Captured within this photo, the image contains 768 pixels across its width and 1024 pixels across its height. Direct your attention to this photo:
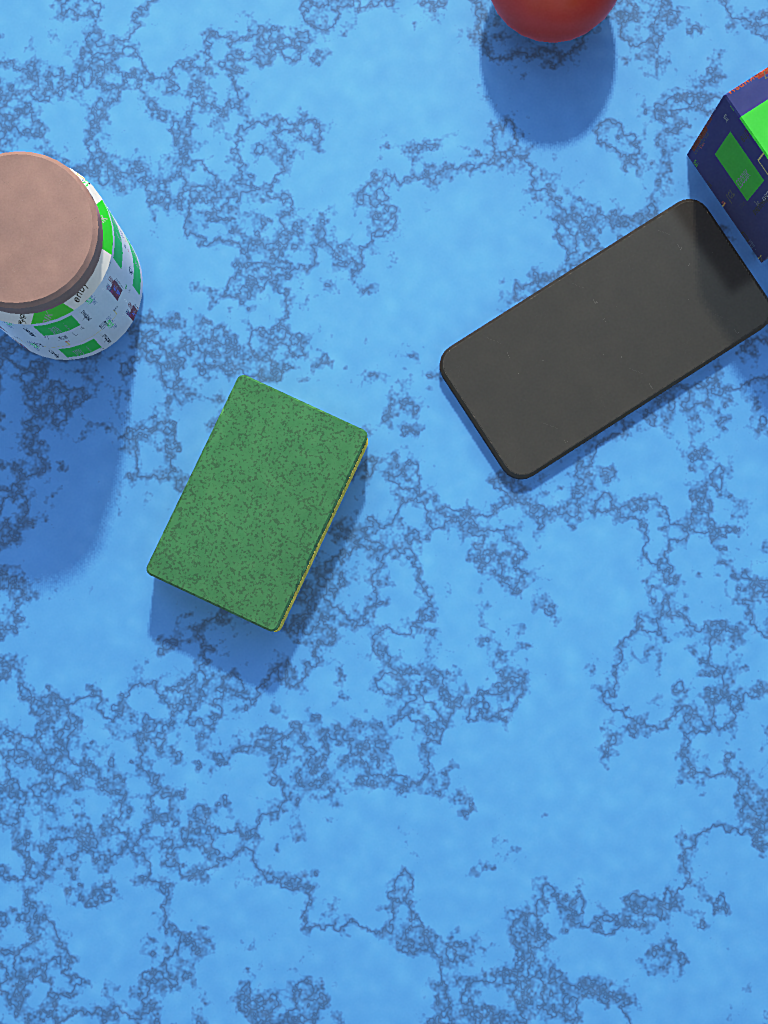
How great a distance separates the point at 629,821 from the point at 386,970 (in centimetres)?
14.1

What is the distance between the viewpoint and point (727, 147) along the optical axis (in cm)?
69.0

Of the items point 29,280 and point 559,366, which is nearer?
point 29,280

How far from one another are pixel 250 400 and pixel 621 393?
18.6 cm

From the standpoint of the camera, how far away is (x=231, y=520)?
0.696m

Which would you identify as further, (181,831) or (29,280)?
(181,831)

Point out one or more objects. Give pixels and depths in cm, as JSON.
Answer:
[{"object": "phone", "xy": [604, 338], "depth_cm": 72.4}]

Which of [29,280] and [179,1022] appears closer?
[29,280]

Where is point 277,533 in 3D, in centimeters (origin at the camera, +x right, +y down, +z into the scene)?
(-5.2, 1.0, 69.5)

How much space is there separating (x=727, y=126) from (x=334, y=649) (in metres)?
0.316

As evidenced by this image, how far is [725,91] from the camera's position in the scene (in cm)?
74.4

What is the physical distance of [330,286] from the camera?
73.5 centimetres

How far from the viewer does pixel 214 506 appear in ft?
2.285

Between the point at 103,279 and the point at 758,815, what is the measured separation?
409 mm

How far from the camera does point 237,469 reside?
0.698 metres

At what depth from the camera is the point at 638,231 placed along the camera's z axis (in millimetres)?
729

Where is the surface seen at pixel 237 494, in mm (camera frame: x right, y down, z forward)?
(-71, -9, 697)

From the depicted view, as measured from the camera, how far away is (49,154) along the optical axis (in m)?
0.741
